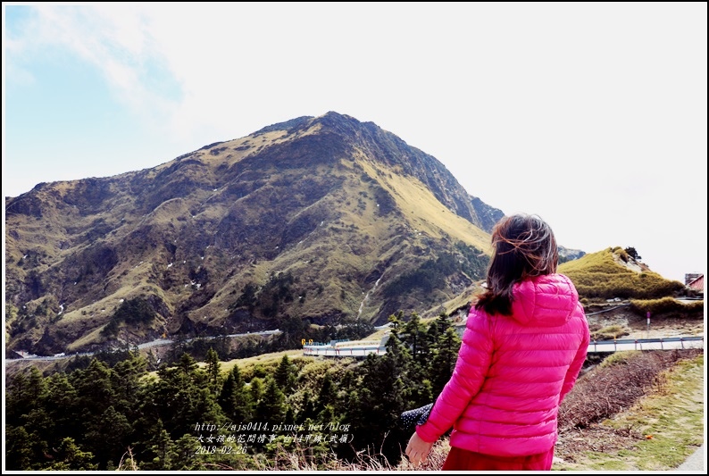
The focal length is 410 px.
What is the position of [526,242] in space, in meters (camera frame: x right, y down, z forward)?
(1.00, 0.03, 2.39)

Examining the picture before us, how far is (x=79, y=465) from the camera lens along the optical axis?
45.2ft

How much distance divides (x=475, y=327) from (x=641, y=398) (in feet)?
27.0

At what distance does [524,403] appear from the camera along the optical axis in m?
2.32

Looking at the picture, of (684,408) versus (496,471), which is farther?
(684,408)

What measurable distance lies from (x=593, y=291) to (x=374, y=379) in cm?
1749

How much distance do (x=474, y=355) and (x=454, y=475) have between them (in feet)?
2.62

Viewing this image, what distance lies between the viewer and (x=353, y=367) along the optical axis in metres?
25.4

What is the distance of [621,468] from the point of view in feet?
16.7

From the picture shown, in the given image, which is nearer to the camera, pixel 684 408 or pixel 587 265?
pixel 684 408

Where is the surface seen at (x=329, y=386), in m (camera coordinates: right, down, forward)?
(-1.09, 6.59, 18.25)

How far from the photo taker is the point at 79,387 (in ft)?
65.4

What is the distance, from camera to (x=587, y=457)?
5.42 meters

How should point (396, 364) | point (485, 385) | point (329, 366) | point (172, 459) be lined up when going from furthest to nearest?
point (329, 366)
point (396, 364)
point (172, 459)
point (485, 385)

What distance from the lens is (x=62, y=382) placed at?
1984 cm

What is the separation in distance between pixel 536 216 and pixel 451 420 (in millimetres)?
1313

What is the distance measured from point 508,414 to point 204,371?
2139 centimetres

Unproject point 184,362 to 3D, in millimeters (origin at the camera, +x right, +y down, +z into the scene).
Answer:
(-8087, 5900, 19516)

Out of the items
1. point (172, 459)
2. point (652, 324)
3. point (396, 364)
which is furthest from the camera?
point (652, 324)

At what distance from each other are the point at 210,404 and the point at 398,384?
713 centimetres

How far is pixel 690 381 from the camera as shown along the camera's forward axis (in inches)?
357

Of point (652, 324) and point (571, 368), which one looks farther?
point (652, 324)

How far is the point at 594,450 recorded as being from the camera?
5664 millimetres
